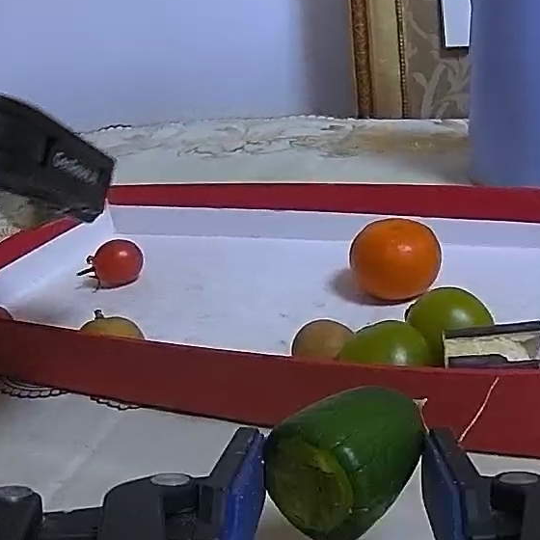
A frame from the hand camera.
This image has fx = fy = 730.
Prompt: If a crop mistakenly cut the tomato located at [396, 255] out of the photo, which half was removed, left or right?
Response: right

Prompt: Would the tomato located at [396, 255] need a longer hook than the green chunk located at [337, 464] to pull it in to the camera?
Response: yes

